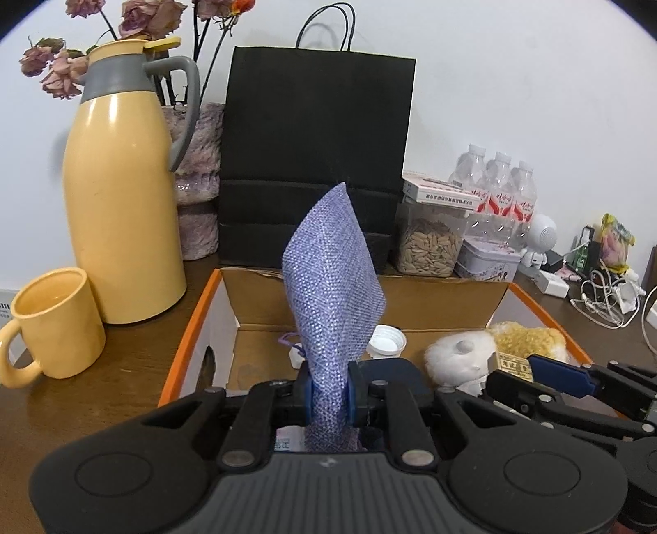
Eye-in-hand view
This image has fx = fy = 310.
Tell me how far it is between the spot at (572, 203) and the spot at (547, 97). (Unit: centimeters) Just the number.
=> 26.2
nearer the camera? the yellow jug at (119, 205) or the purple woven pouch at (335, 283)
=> purple woven pouch
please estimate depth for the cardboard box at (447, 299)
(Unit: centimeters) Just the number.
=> 31.7
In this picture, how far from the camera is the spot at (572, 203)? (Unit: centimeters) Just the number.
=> 53.1
